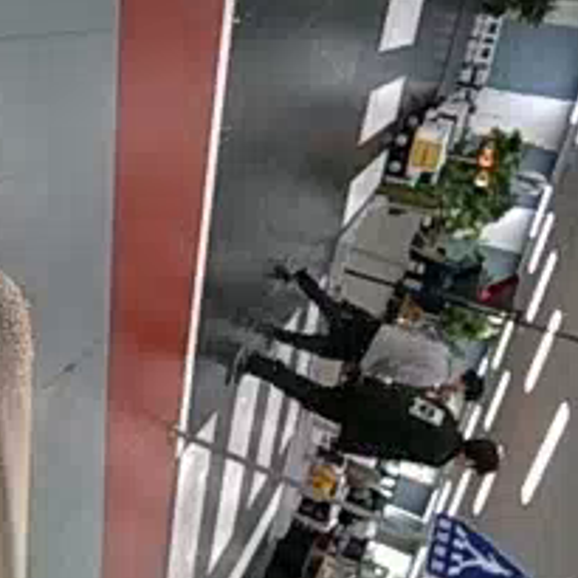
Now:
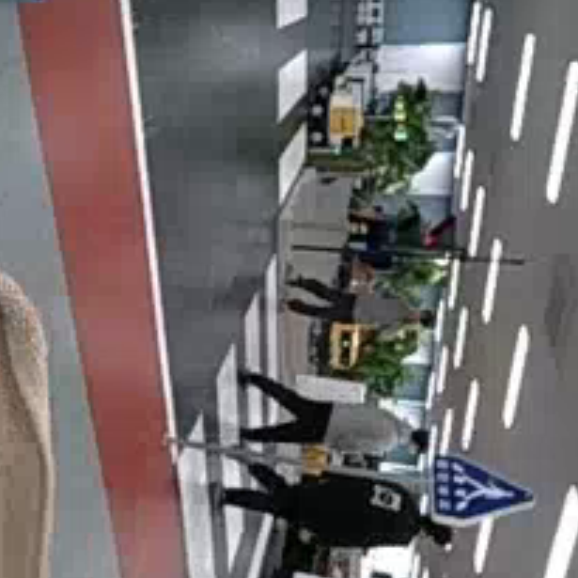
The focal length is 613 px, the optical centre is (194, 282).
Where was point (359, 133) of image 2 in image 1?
[439, 171]
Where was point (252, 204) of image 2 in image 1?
[314, 221]
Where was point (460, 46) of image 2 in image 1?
[567, 104]
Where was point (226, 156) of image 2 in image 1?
[298, 168]
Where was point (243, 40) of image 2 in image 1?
[341, 57]
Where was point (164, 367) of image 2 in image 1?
[189, 367]
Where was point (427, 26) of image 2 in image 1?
[536, 77]
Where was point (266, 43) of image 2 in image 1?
[363, 64]
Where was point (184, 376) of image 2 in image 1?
[206, 377]
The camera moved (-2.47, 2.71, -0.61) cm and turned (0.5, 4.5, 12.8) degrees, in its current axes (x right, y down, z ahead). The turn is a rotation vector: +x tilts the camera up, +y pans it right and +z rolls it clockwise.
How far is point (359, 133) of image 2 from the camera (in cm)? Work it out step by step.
Same point in image 1: (439, 171)
Lens distortion: small
With the camera's turn undone = (439, 171) rotated by (-0.5, -4.5, -12.8) degrees = (356, 134)
Disparity in x = 356 - 359 = -3 px, too small to triangulate
Depth by eye: about 918.8 cm
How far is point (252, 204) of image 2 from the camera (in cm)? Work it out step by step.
Same point in image 1: (314, 221)
Lens distortion: small
With the camera's turn undone = (314, 221) rotated by (-0.5, -4.5, -12.8) degrees = (249, 208)
Disparity in y = 208 - 204 = 4 px, too small to triangulate
Depth by eye: about 569.6 cm
